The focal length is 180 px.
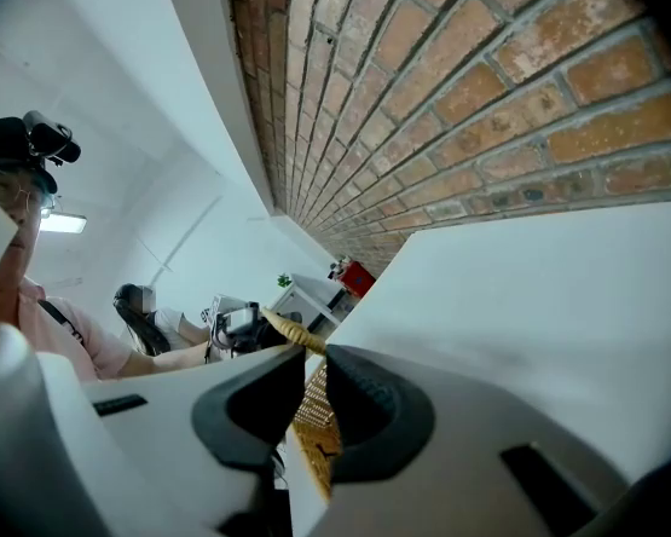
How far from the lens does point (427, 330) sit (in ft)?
0.943

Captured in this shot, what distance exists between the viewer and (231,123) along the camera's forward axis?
43.5 cm

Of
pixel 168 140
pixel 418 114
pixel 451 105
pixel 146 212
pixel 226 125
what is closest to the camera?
pixel 451 105

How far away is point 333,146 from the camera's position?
44.9 cm

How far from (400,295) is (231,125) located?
0.712 metres

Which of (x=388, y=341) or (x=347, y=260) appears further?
(x=347, y=260)

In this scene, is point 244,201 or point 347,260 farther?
point 244,201

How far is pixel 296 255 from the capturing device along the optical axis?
213.3 centimetres

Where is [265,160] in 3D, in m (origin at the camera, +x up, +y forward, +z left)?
(0.617, 0.892, 0.392)

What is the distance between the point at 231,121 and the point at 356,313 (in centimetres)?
70.8

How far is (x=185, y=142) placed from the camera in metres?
1.598

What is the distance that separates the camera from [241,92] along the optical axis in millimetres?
356

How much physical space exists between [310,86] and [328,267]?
6.462 ft

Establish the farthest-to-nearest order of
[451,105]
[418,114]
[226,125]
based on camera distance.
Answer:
[226,125]
[418,114]
[451,105]

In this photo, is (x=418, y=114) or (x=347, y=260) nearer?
(x=418, y=114)

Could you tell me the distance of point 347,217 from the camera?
2.681 ft

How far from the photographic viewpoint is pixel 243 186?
1.304 metres

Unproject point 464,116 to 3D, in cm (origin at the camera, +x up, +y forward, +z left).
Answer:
(20.7, 18.3, -18.9)

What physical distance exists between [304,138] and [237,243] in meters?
1.815

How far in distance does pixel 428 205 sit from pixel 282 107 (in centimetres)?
48.7

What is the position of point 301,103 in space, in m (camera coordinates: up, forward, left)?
(0.415, 0.354, 0.076)

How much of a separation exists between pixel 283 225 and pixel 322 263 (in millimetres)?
639

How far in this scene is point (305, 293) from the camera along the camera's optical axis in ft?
5.761
